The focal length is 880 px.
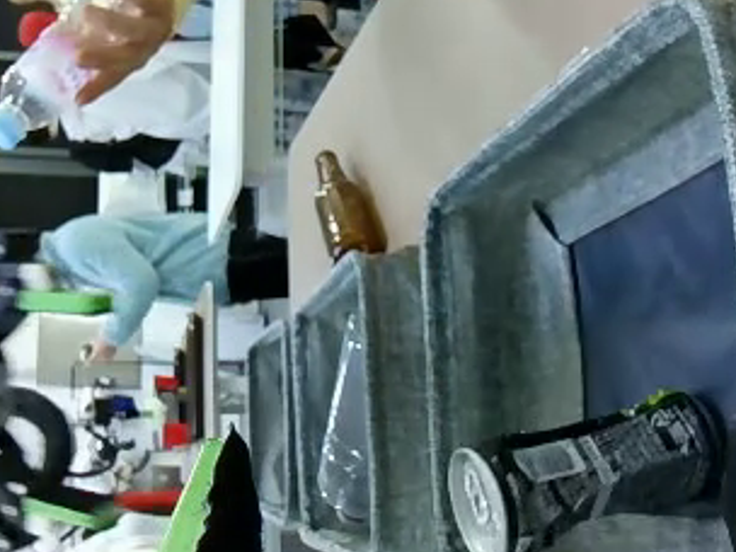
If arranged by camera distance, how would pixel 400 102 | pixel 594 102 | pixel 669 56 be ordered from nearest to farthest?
pixel 669 56, pixel 594 102, pixel 400 102

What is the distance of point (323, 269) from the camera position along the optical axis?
42.59 inches

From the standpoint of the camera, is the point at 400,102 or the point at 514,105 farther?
the point at 400,102

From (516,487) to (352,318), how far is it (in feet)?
1.559

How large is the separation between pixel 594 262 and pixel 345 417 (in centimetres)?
38.4

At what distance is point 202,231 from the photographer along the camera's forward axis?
259.1 cm

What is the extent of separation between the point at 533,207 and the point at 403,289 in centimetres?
12.2

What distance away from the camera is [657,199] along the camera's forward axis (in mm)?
413

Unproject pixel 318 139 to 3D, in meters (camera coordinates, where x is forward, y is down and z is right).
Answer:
(1.117, -0.174, -0.063)

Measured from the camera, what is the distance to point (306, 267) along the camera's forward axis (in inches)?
47.03

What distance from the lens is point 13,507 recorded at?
400 mm

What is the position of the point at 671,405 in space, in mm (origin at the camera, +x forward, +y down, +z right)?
(374, 59, 134)

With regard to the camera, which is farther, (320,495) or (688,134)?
(320,495)

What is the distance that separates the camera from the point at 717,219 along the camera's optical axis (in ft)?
1.209

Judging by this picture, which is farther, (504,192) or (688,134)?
(504,192)

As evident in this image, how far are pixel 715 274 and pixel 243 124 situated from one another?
1820 millimetres

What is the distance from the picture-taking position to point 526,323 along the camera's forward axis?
0.514 meters

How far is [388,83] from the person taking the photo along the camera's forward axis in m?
0.846

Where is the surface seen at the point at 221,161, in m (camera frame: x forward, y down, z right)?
(2.242, -0.294, -0.377)

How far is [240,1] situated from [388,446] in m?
1.844

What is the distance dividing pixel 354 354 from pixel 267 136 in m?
1.404

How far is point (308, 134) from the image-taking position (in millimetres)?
1182

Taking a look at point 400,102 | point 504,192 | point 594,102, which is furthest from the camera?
point 400,102
